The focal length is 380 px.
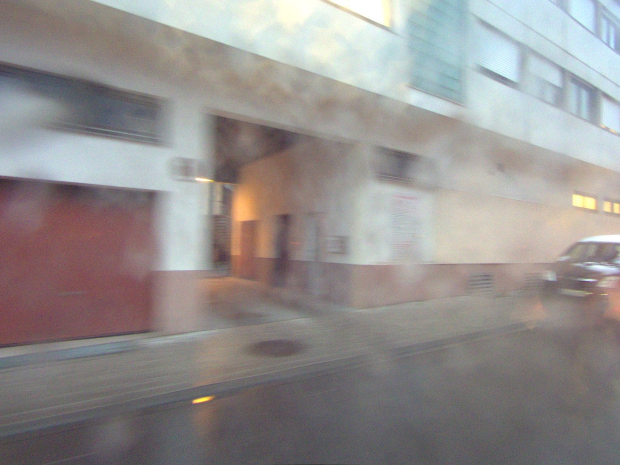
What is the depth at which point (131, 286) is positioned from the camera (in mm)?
5885

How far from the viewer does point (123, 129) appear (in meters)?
5.65

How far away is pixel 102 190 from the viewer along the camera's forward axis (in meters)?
5.60

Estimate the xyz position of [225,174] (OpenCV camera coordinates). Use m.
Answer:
(-2.98, -1.96, 13.61)

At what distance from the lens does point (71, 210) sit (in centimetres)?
548

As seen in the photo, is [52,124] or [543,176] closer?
[52,124]

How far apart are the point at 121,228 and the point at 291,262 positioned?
17.2 ft

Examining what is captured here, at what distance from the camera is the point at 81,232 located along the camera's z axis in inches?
219

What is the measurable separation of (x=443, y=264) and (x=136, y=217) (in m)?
7.15

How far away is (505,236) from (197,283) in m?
9.09

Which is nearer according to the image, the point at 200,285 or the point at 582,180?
the point at 200,285

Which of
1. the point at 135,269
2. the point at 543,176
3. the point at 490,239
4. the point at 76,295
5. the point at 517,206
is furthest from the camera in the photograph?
the point at 543,176

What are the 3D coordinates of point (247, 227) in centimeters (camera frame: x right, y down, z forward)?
(-215, -17, 1313)

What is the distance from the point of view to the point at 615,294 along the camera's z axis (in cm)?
766

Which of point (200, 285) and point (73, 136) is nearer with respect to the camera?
point (73, 136)

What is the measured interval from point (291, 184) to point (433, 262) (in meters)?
4.24

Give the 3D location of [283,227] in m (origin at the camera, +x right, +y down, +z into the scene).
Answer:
(-0.79, -0.15, 11.45)

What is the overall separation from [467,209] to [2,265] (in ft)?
31.8

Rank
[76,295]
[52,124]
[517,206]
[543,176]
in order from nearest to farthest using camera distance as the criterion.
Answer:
1. [52,124]
2. [76,295]
3. [517,206]
4. [543,176]

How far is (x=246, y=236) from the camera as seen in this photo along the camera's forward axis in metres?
13.1

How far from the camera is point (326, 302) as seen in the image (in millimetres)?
8874

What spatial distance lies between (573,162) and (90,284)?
14.6 m

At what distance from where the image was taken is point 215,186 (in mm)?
25303
